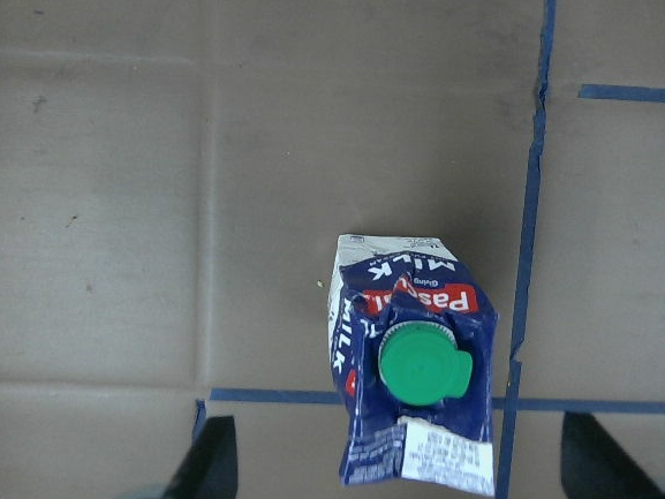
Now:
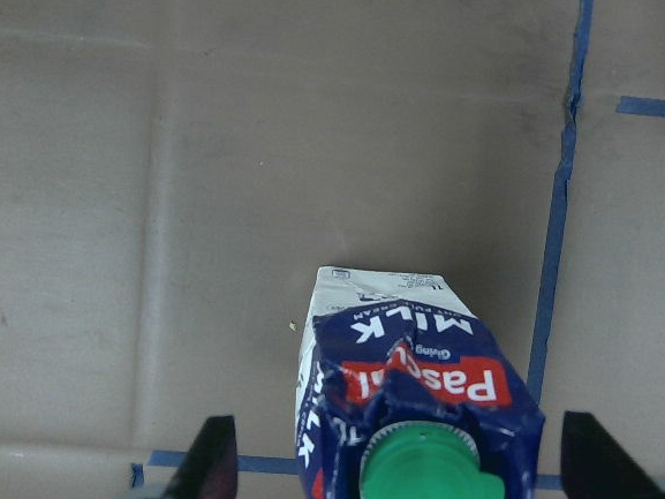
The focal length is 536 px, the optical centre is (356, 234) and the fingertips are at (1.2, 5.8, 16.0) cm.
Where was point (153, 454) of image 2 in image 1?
[212, 391]
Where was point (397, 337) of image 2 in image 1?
[400, 273]
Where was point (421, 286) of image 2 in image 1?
[421, 246]
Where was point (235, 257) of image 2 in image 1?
[271, 230]
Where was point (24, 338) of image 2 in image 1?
[106, 302]
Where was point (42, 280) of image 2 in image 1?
[118, 255]
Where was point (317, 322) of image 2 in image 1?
[343, 269]
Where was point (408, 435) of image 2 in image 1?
[409, 329]
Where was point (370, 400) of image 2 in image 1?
[383, 310]
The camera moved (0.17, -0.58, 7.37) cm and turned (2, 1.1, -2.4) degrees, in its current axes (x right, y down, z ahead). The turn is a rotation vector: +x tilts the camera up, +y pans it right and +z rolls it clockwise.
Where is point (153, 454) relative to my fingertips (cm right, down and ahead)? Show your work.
Same point in image 1: (212, 391)
Lens distortion: small
Corrected for the turn = (212, 391) rotated by (-2, -1.1, 2.4) degrees = (192, 406)
Disparity in y = 406 − 454 = -48 px
Pixels from centre = 406 − 234 = 172 px
Depth = (focal length × move down − pixels from centre × move ahead) / disparity = (536 × (-0.58) − 172 × 7.37) / (-48) = (-310.88 − 1267.64) / (-48) = -1578.52 / (-48) = 32.9 cm
Right of the camera = (x − centre x) × depth / focal length = (153 − 356) × 32.9 / 536 = -12.5 cm
Down from the camera = (y − centre y) × depth / focal length = (454 − 234) × 32.9 / 536 = 13.5 cm
From the fingertips = (right, down, depth) − fingertips = (-12.5, 13.5, 32.9) − (1.2, 5.8, 16.0) = (-13.7, 7.7, 16.9) cm
Between the fingers? no
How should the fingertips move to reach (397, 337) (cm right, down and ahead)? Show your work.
Same point in image 1: (400, 273)
Lens distortion: small
Corrected for the turn = (400, 273) rotated by (-2, -1.1, 2.4) degrees = (388, 293)
Disparity in y = 293 − 337 = -44 px
Pixels from centre = 293 − 234 = 59 px
Depth = (focal length × move down − pixels from centre × move ahead) / disparity = (536 × (-0.58) − 59 × 7.37) / (-44) = (-310.88 − 434.83) / (-44) = -745.71 / (-44) = 16.9 cm
Right of the camera = (x − centre x) × depth / focal length = (397 − 356) × 16.9 / 536 = 1.3 cm
Down from the camera = (y − centre y) × depth / focal length = (337 − 234) × 16.9 / 536 = 3.2 cm
From the fingertips = (right, down, depth) − fingertips = (1.3, 3.2, 16.9) − (1.2, 5.8, 16.0) = (0.1, -2.6, 0.9) cm
Between the fingers? no
